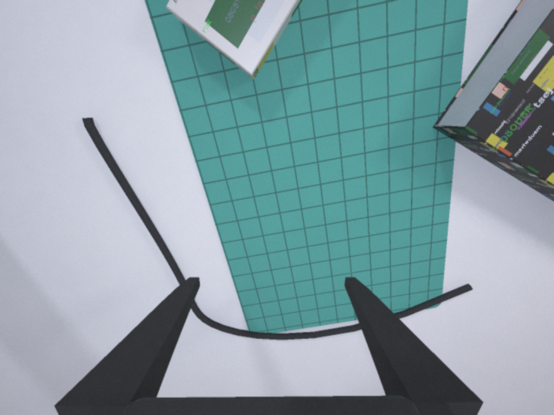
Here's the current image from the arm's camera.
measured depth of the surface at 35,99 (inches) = 7
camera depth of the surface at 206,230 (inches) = 8
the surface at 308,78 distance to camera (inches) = 7
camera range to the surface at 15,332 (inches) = 10
